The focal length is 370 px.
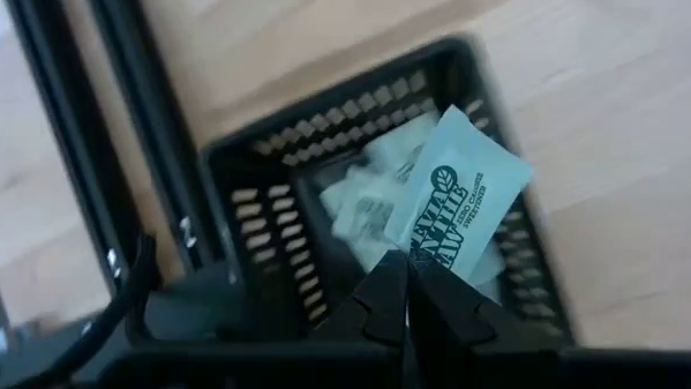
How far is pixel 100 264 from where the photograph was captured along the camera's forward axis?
0.22 m

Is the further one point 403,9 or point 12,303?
point 12,303

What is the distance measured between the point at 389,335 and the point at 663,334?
0.16 m

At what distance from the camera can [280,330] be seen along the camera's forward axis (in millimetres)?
159

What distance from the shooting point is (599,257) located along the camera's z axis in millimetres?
159

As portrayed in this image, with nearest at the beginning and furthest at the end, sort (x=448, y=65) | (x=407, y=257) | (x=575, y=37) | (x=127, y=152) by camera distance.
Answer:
(x=407, y=257) → (x=448, y=65) → (x=575, y=37) → (x=127, y=152)

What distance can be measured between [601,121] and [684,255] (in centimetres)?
6.5

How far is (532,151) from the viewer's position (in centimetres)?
16.6

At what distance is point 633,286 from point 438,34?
0.468ft

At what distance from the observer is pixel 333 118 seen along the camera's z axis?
5.96 inches

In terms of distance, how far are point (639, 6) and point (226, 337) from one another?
0.24m

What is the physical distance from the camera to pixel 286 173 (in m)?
0.19

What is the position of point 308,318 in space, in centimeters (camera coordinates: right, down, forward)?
(-1.7, 5.9, 17.7)

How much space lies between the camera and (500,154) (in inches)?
4.43

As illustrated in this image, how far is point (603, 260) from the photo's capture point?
6.25 inches

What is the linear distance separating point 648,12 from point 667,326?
132 millimetres

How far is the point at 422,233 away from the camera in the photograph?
115mm

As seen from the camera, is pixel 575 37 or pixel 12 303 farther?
pixel 12 303

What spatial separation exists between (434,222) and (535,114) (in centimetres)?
8.9

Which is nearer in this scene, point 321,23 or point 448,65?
point 448,65

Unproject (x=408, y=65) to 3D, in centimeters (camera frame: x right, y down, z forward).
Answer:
(2.2, -4.4, 12.8)

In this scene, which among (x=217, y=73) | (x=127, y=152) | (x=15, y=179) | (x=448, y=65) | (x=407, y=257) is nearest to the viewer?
(x=407, y=257)

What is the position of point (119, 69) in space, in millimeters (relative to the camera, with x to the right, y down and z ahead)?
(-127, -70, 213)
